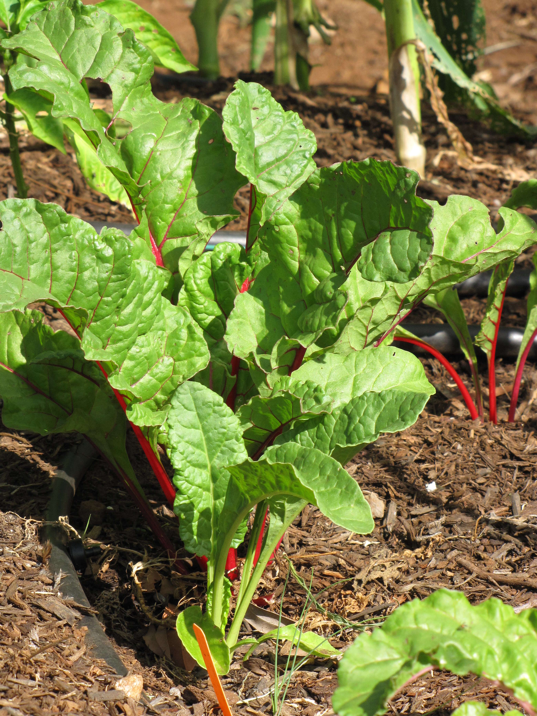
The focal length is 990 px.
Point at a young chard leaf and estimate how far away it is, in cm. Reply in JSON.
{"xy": [202, 462], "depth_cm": 63.5}
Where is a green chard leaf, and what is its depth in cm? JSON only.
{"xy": [333, 258], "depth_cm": 66.7}
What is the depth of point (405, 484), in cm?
82.5
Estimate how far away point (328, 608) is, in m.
0.716
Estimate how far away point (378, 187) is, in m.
0.629
